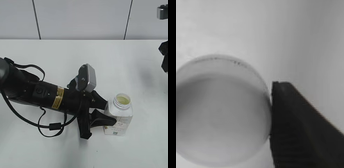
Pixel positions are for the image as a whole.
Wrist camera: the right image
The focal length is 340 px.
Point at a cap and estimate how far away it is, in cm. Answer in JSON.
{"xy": [215, 109], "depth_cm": 11.6}
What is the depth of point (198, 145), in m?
0.121
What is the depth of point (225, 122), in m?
0.118
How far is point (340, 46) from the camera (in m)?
0.270
